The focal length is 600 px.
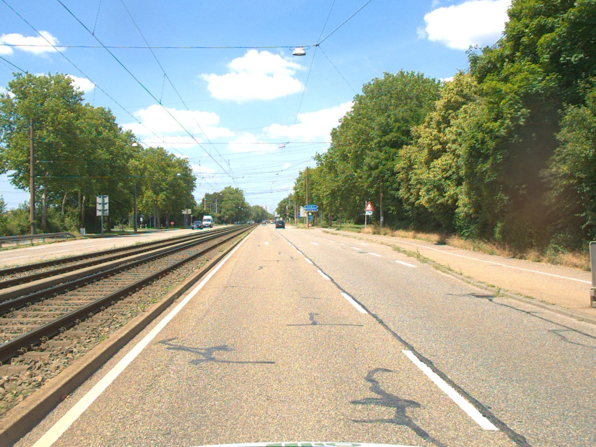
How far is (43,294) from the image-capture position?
13.0 metres

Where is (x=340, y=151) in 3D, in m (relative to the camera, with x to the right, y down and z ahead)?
(5.23, -8.43, 74.33)

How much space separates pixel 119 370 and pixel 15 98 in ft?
217

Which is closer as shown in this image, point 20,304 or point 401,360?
point 401,360

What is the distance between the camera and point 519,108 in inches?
801

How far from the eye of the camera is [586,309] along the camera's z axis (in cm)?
1077

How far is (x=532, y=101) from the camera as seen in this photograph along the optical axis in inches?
813

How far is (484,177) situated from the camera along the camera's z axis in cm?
2720

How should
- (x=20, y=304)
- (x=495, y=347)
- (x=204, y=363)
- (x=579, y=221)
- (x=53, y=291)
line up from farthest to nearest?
(x=579, y=221) → (x=53, y=291) → (x=20, y=304) → (x=495, y=347) → (x=204, y=363)

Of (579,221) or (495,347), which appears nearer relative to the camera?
(495,347)

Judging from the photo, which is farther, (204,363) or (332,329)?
(332,329)

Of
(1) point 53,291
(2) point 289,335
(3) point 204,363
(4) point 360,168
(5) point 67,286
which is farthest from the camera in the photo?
(4) point 360,168

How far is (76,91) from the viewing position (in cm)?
6529

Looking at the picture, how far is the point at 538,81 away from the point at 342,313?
43.7ft

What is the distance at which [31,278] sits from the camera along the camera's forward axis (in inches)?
696

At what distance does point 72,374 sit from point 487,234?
27.9 meters

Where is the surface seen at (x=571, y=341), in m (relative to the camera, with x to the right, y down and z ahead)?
(3.79, 1.55, 8.44)

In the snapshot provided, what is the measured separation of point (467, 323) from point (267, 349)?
3.82 meters

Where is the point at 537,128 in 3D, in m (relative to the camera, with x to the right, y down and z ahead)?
(10.52, -3.98, 26.71)

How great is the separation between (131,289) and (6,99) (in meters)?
59.1

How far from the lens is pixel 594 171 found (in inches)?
636

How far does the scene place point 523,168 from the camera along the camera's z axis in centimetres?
2672

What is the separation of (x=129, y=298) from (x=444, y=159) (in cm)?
2855
